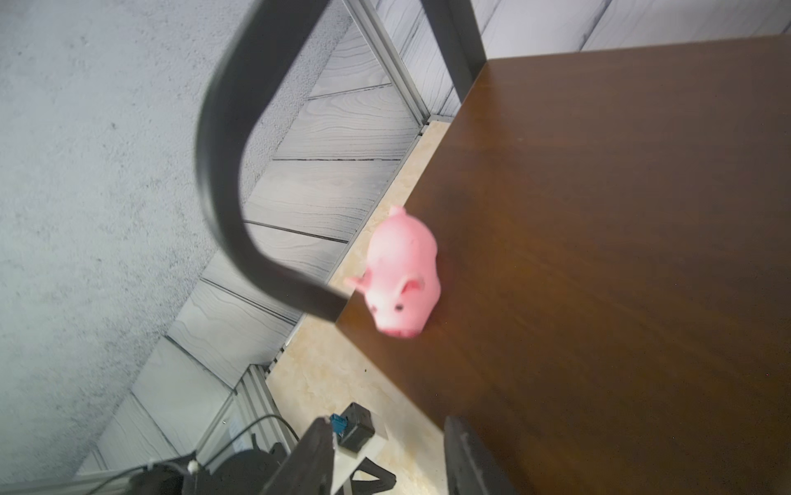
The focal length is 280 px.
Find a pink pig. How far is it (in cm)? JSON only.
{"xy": [399, 282], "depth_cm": 10.1}
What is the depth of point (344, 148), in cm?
58.6
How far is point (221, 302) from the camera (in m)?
0.564
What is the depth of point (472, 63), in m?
0.145
